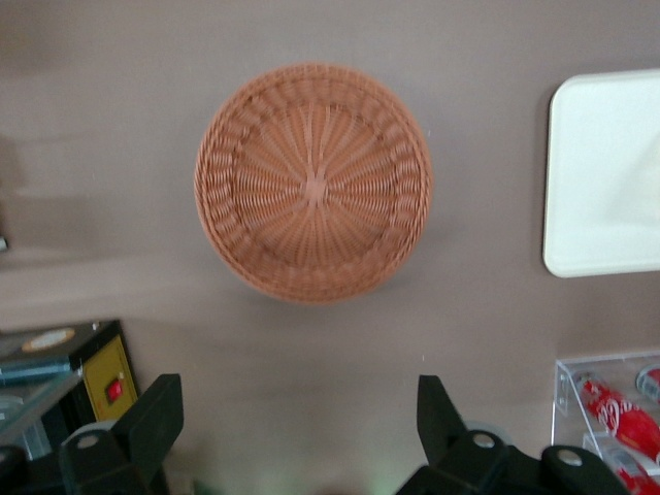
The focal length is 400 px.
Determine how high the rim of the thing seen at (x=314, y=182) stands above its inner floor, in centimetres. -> About 4.5cm
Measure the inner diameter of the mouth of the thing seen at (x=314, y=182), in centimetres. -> About 27.7cm
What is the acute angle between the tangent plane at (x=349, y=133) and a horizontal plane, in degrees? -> About 1°
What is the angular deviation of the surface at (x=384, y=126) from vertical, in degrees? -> About 37°
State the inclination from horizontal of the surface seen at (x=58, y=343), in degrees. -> About 89°
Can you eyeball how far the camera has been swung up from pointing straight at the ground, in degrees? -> About 13°
